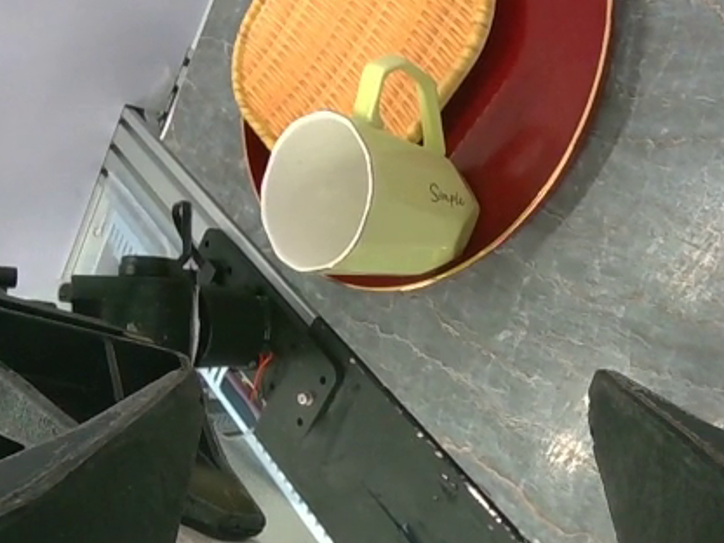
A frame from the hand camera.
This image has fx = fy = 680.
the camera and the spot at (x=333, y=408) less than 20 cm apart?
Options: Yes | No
No
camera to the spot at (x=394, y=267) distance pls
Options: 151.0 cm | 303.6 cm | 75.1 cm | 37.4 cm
37.4 cm
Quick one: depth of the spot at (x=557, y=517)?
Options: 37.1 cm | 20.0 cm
37.1 cm
